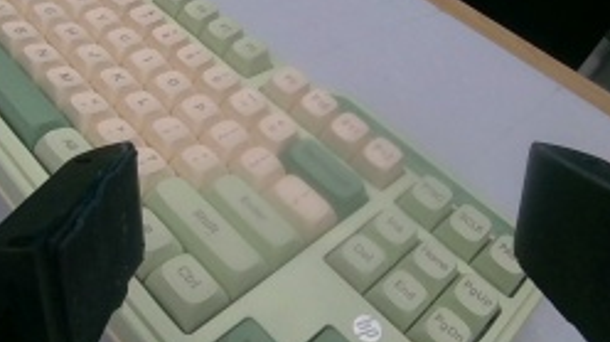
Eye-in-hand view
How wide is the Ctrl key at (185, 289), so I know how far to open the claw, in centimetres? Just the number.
2
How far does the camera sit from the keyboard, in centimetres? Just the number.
18
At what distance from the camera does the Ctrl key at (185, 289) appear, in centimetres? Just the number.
17
